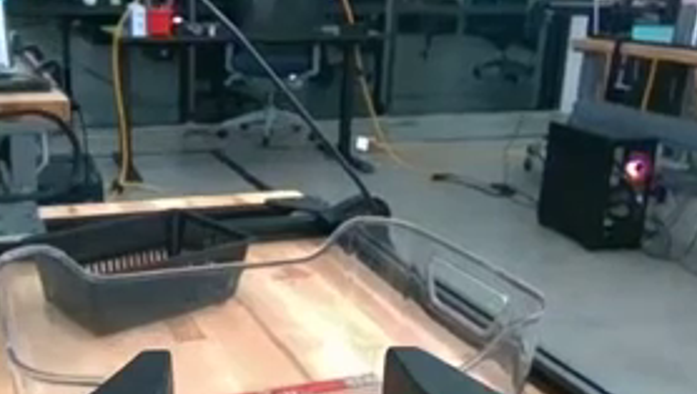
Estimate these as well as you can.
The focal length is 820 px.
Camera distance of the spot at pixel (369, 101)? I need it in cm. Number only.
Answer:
526.5
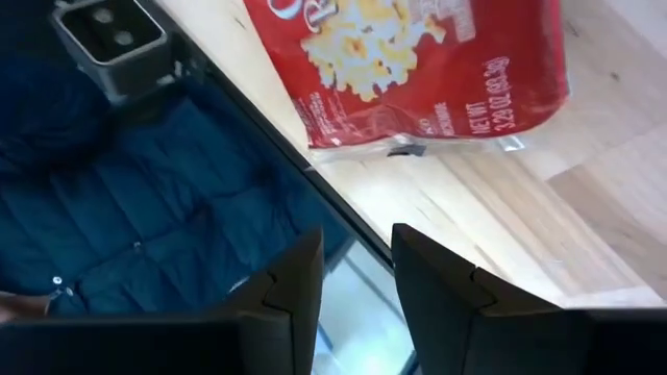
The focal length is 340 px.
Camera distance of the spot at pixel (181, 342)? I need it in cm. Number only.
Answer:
3.5
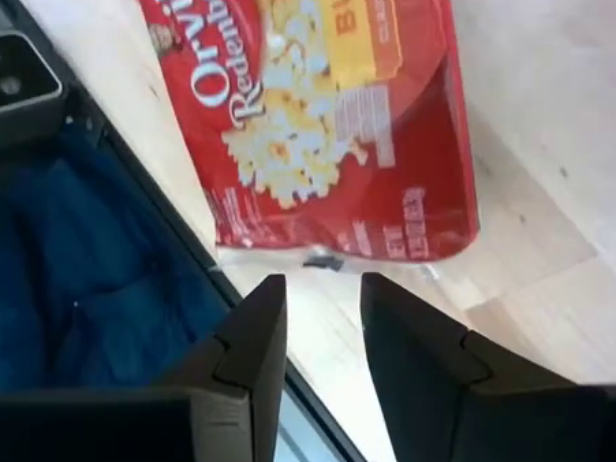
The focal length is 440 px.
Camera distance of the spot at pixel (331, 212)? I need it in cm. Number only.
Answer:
12.5
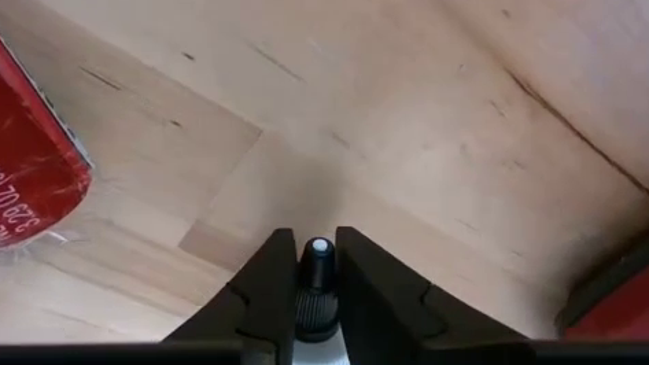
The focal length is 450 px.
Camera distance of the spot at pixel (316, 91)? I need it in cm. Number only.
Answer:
8.9
